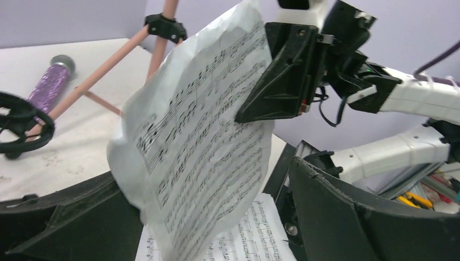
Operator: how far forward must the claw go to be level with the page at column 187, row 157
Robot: 14 millimetres
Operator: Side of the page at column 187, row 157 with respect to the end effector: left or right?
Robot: left
